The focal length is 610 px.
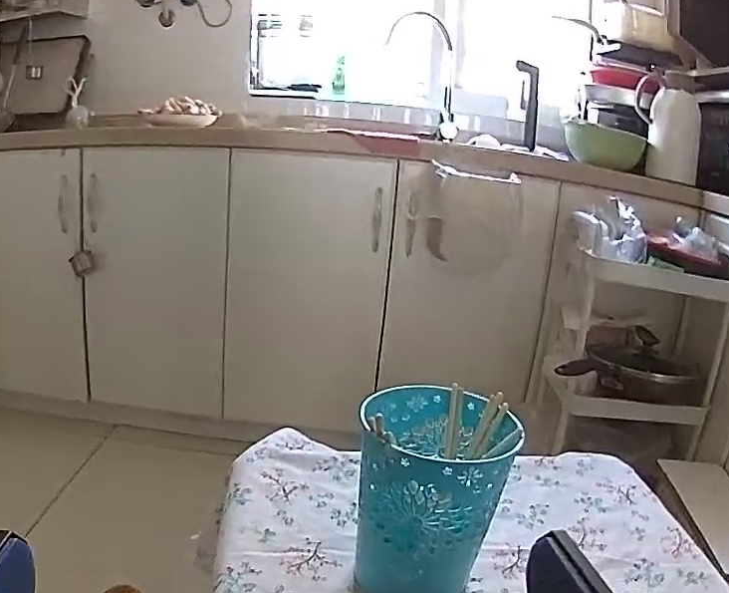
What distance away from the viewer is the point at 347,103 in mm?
1800

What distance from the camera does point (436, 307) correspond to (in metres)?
1.383

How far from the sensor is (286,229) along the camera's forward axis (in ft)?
4.430

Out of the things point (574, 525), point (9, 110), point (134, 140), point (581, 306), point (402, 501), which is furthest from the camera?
point (9, 110)

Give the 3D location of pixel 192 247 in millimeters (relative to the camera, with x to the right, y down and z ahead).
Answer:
(-389, -116, 1363)

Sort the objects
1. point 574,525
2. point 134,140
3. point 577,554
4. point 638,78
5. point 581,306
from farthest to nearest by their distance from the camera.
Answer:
1. point 638,78
2. point 134,140
3. point 581,306
4. point 574,525
5. point 577,554

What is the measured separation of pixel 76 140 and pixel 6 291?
0.442 meters

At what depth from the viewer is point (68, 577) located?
3.068ft

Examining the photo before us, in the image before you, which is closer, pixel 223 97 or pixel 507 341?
pixel 507 341

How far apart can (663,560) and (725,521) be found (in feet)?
1.637

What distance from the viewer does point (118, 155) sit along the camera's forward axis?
130.9cm

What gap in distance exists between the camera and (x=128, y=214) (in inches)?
52.79

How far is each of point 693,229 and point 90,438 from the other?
1.505 metres

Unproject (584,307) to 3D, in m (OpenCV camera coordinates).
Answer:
(0.440, 0.014, 1.174)

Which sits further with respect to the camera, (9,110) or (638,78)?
(9,110)

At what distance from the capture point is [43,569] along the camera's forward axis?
0.942 metres

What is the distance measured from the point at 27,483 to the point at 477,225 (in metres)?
1.135

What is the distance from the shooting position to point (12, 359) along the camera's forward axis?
4.727ft

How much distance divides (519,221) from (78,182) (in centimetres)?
99.8

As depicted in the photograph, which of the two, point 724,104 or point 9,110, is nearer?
point 724,104

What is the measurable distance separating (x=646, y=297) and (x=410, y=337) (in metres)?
0.568

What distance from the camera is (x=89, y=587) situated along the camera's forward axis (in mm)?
927

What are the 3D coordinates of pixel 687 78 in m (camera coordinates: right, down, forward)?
(0.830, -0.564, 1.337)
